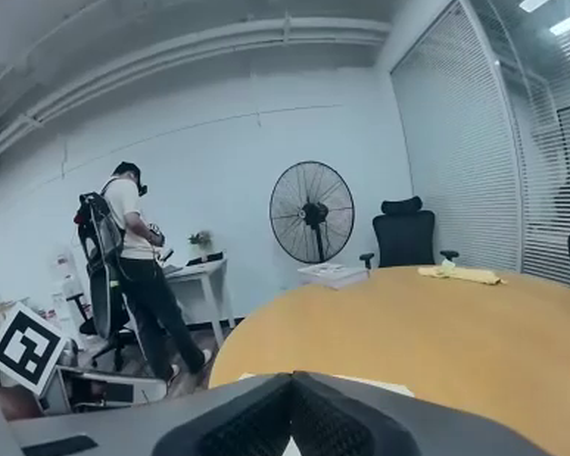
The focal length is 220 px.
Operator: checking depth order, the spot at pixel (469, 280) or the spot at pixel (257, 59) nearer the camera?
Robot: The spot at pixel (469, 280)
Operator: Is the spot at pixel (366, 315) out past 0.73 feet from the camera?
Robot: Yes
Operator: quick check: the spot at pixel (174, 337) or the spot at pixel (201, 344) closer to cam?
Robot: The spot at pixel (174, 337)
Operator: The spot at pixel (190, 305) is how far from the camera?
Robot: Around 7.1 feet
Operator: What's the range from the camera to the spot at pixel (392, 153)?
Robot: Around 6.8 feet
